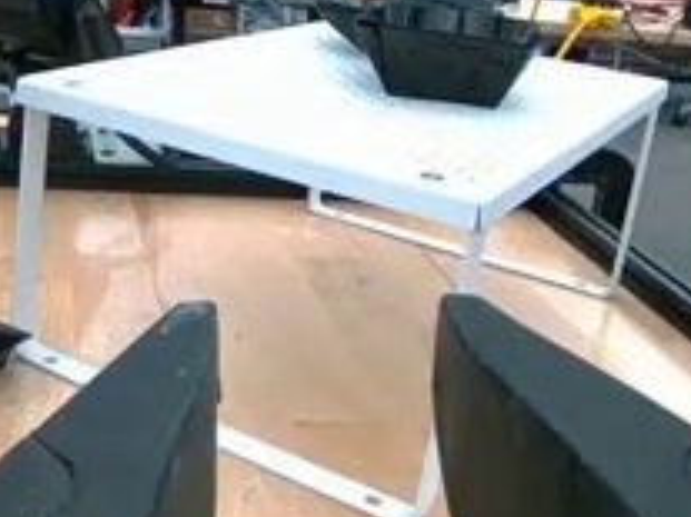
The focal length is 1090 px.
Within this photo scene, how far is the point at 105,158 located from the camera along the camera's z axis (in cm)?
74.9

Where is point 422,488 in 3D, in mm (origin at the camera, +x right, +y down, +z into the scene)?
(29, 91, 450)

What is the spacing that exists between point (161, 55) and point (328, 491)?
0.775 ft

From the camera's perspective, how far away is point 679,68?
8.227 ft

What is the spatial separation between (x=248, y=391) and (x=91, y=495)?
452 mm

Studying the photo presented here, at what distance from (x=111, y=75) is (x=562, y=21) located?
2.026m

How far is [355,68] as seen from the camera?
0.577m

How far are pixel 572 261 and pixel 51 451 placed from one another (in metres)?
0.709

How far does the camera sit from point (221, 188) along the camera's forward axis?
2.550 ft

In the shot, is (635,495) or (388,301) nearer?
(635,495)

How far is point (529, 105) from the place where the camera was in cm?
53.9

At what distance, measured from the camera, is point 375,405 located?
52.5cm

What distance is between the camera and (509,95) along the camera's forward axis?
56.0 centimetres

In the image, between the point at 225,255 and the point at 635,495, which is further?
the point at 225,255

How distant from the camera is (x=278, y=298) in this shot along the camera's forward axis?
623 millimetres

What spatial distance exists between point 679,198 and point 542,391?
3736mm

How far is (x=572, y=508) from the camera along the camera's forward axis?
7.6 cm

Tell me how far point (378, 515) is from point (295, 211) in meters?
0.357

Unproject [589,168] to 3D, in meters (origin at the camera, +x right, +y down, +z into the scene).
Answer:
(0.187, -0.072, 0.869)

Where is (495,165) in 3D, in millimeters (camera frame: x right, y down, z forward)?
(57, -37, 428)
